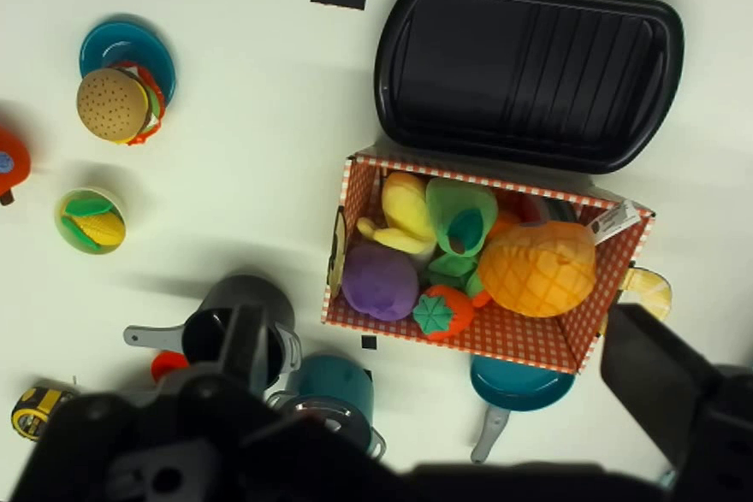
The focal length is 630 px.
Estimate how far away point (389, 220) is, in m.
0.60
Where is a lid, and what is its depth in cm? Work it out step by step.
Location: (530, 71)
Endpoints: (378, 54), (674, 94)
Size in the image = √((674 - 378)² + (94 - 54)²) = 299 px
Real size ≈ 24.8 cm
Depth = focal length × real size / size in the image = 630 × 24.8 / 299 = 52.3 cm
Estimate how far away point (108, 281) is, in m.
0.76
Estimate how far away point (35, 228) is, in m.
0.73
